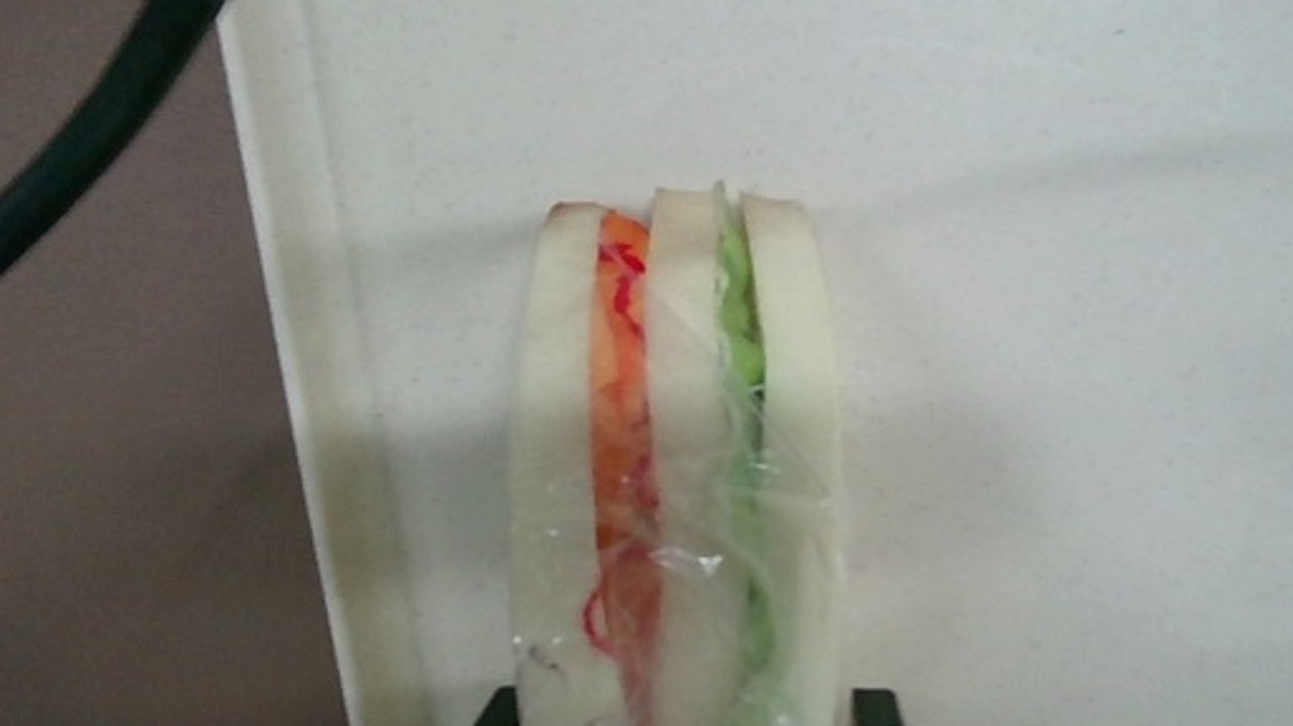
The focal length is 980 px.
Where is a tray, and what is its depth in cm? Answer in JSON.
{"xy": [1170, 308], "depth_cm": 18.2}
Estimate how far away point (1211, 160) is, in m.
0.177
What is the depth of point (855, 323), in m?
0.184
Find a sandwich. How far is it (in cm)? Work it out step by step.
Location: (679, 633)
Endpoints: (512, 604), (840, 596)
Size in the image = sqrt((840 - 512)^2 + (604 - 596)^2) = 328 px
Actual size: about 4.5 cm
Depth = focal length * actual size / size in the image = 980 * 4.5 / 328 = 13.4 cm
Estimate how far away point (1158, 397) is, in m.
0.185
